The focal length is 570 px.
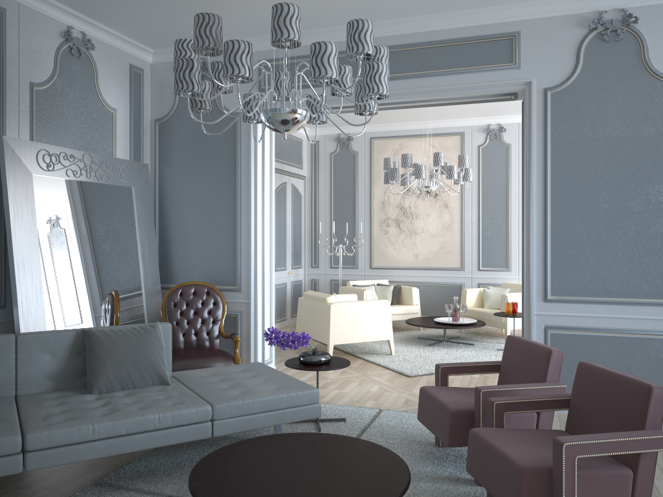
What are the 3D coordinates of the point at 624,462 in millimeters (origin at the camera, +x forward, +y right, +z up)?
(2156, 1100, -841)

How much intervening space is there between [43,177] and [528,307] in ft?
11.0

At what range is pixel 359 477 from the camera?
2.23m

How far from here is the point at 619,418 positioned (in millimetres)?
2226

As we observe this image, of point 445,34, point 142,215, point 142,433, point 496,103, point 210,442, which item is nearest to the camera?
point 142,433

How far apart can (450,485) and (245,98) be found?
2092 mm

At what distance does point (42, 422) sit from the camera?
2.49 metres

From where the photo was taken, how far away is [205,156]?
4.72 meters

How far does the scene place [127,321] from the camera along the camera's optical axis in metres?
4.34

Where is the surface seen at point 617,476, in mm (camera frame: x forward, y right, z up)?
(2086, 1039, -866)

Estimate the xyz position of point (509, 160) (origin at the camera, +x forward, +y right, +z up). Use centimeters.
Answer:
(741, 229, 100)

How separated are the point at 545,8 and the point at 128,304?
3654 mm

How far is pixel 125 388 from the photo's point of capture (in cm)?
301

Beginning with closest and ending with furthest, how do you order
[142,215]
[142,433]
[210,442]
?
[142,433]
[210,442]
[142,215]

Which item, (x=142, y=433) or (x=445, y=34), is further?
(x=445, y=34)

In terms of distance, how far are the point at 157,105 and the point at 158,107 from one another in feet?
0.05

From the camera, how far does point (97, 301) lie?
4067 millimetres

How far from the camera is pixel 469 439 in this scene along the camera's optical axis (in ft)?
8.00

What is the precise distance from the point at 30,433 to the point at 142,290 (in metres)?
2.23

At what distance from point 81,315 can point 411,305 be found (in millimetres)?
4216

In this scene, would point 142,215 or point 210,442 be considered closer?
point 210,442

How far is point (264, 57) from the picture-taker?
455 cm

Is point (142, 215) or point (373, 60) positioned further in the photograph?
point (142, 215)
